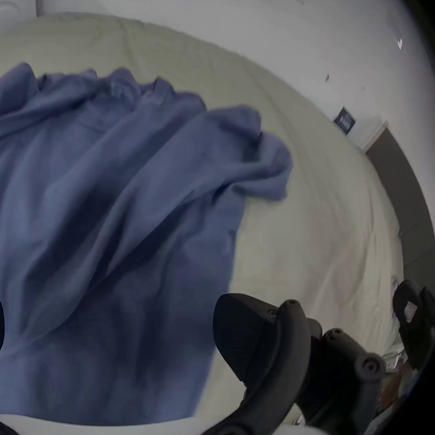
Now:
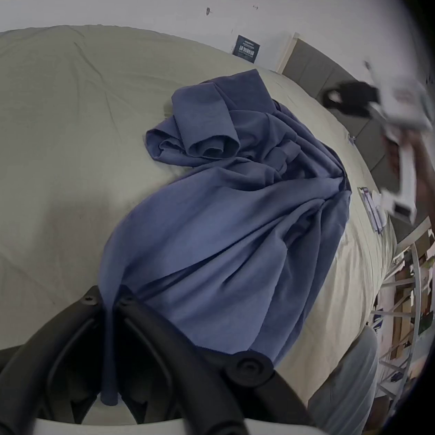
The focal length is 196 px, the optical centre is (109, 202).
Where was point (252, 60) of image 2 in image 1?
[346, 132]
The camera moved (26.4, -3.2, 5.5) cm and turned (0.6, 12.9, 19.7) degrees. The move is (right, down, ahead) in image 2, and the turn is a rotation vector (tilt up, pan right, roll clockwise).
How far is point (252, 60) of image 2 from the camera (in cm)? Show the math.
Match in image 1: (346, 132)
Lens distortion: too large to triangulate
Depth by eye ≈ 75.9 cm
